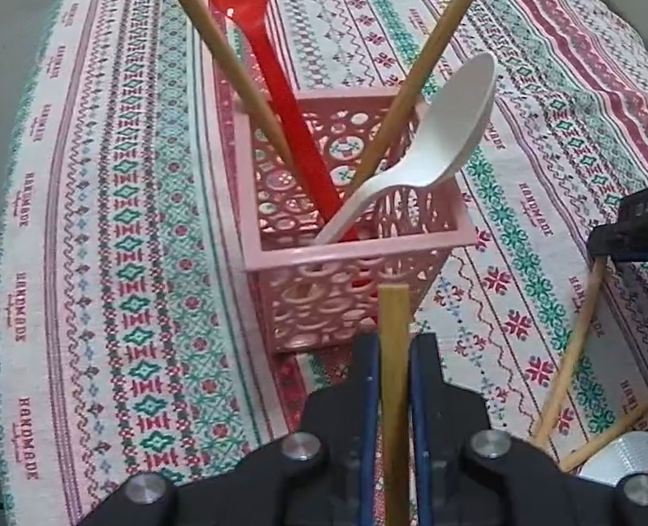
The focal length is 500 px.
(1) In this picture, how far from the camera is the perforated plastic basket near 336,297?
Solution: 0.183 m
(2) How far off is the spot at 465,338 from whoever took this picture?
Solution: 0.235 m
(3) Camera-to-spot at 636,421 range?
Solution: 0.216 m
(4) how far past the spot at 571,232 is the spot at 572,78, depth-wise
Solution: 0.084 m
